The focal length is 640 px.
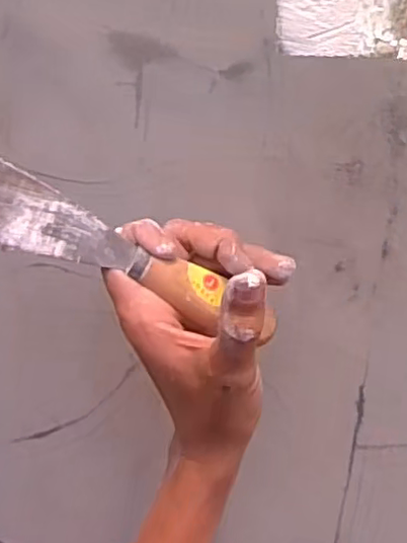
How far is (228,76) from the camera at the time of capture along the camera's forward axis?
337mm

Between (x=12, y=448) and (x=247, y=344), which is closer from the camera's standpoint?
(x=247, y=344)

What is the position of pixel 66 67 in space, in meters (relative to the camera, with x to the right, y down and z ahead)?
(-0.075, -0.112, 0.346)

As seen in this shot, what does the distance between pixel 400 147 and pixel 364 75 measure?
0.148 feet

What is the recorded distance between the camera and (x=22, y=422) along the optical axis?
18.28 inches

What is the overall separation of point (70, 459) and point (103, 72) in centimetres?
26.8

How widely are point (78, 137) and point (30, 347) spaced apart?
0.15 m

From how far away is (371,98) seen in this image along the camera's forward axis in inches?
13.06

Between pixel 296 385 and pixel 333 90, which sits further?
pixel 296 385

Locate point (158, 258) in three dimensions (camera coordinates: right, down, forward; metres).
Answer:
(-0.021, -0.007, 0.306)

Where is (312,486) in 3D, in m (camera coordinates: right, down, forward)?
(0.075, 0.144, 0.455)

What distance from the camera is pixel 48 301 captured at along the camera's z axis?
41.8 centimetres

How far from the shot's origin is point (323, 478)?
45.1cm

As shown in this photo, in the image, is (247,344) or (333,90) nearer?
(247,344)

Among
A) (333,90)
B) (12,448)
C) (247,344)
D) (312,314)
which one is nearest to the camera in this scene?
(247,344)

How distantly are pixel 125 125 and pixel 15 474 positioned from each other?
27.1 cm

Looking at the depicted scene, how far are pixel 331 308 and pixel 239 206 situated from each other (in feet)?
0.28

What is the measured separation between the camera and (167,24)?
1.074 feet

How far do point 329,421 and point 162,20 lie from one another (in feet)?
0.89

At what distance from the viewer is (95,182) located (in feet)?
1.20

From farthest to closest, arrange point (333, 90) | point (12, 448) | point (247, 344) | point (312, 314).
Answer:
point (12, 448), point (312, 314), point (333, 90), point (247, 344)

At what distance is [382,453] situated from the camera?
0.43 m

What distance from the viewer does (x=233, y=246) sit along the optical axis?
31.9cm
